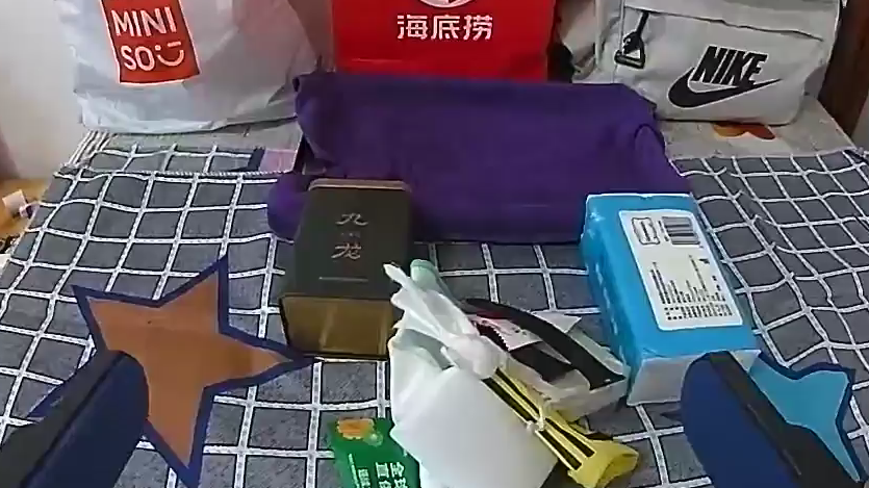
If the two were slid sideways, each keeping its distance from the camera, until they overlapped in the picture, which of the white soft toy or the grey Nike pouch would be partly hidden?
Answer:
the grey Nike pouch
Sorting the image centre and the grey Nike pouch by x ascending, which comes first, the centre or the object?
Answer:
the centre
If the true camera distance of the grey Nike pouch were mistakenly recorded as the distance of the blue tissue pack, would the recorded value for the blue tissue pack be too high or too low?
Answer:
too high
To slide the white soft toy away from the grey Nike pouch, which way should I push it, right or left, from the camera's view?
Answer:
left
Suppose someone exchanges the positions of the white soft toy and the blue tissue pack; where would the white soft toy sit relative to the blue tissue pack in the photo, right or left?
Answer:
right
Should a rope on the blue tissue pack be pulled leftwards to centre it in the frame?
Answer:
yes
